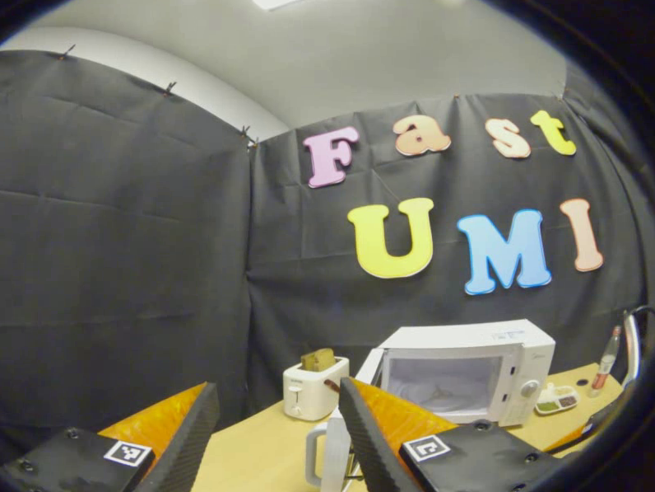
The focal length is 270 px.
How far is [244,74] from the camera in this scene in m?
2.117

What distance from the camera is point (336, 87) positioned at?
7.792ft

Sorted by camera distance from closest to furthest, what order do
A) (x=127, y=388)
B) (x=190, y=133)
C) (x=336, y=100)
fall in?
(x=127, y=388)
(x=190, y=133)
(x=336, y=100)

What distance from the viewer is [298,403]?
1.996 ft

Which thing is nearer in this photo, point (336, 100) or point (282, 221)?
point (282, 221)

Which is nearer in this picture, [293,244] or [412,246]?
[412,246]

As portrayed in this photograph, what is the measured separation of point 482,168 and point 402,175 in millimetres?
369

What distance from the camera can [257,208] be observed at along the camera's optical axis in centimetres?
128.4

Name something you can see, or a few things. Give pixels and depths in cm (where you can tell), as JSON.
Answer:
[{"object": "microwave", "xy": [464, 368]}, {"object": "white toaster", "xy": [312, 389], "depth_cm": 60.7}, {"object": "door", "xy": [334, 459]}]

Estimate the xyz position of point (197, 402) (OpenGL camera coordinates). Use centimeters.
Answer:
(-5.9, -8.6, -9.4)

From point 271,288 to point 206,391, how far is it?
107.0cm

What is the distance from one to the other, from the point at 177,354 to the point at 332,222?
86.9 centimetres

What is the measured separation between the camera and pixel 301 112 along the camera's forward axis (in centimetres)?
281.1

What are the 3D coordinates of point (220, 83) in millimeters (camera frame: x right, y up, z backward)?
(-976, 1974, -2095)

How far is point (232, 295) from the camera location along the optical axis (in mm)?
1065

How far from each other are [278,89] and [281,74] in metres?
0.247

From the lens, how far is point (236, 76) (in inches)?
83.54

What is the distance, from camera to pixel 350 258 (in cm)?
106.3
